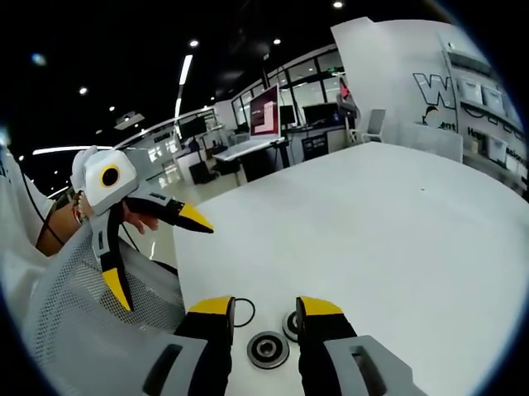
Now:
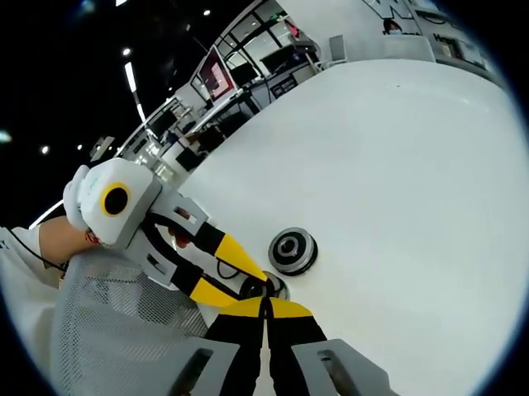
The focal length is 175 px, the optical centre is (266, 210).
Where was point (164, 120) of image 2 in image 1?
[194, 126]
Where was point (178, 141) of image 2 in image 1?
[198, 151]
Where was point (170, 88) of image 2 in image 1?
[212, 98]
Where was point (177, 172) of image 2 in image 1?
[184, 180]
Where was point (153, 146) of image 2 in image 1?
[173, 144]
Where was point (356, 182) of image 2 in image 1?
[364, 279]
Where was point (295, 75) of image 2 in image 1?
[328, 135]
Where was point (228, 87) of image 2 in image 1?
[272, 130]
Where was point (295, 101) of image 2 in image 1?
[327, 171]
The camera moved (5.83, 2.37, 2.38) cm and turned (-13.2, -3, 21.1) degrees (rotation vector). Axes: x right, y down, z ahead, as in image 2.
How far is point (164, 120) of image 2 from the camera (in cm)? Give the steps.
Match in image 1: (194, 126)
Lens distortion: too large to triangulate
Depth ≈ 256.2 cm
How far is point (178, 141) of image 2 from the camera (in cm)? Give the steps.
Match in image 1: (198, 151)
Lens distortion: too large to triangulate
Depth ≈ 301.4 cm
